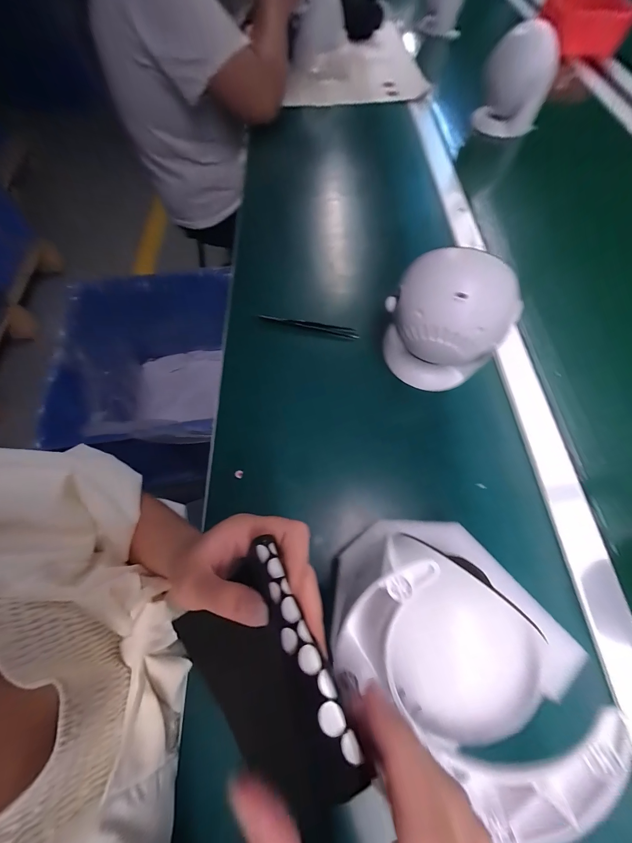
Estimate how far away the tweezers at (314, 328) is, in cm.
41.0
